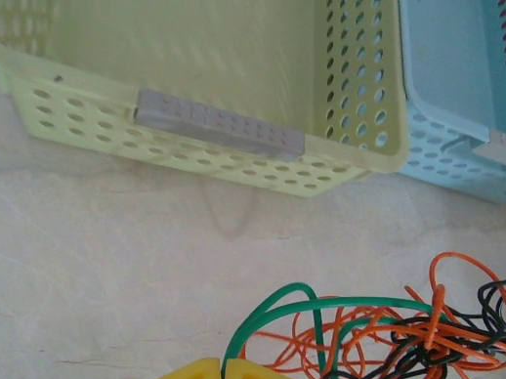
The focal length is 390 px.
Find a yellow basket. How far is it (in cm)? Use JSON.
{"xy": [311, 67], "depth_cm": 30.3}
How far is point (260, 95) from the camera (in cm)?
28.0
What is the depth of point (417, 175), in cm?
30.8
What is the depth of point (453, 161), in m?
0.274
